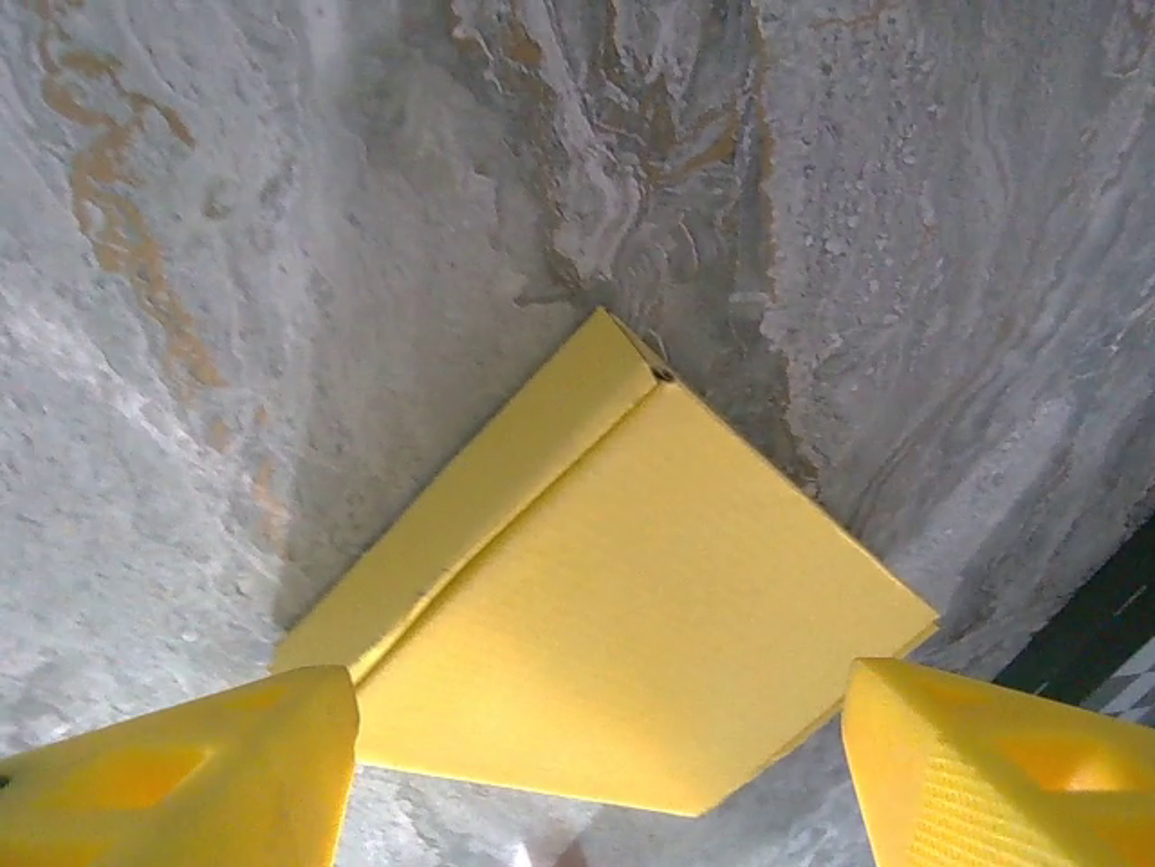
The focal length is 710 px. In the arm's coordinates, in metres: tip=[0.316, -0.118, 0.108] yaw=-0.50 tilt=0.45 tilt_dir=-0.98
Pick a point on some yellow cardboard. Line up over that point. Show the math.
Yellow cardboard: pixel (610, 613)
Where the gripper would land: (432, 358)
Error right in the picture ~ 0.031 m
Error up in the picture ~ -0.070 m
Picture right, in the arm's axes = (cos(yaw), sin(yaw)) = (cos(-0.50), sin(-0.50)) = (0.878, -0.479)
Picture up, in the arm's axes = (-sin(yaw), cos(yaw)) = (0.479, 0.878)
Move = error right * picture right + error up * picture up = 0.031 * (0.878, -0.479) + (-0.070) * (0.479, 0.878) = (-0.006, -0.076) m
Target = tip + move = (0.316, -0.118) + (-0.006, -0.076) = (0.310, -0.194) m
Distance to move = sqrt((-0.006)**2 + (-0.076)**2) = 0.076 m
Already lined up (within 0.02 m)? 0.076 >= 0.02, so no
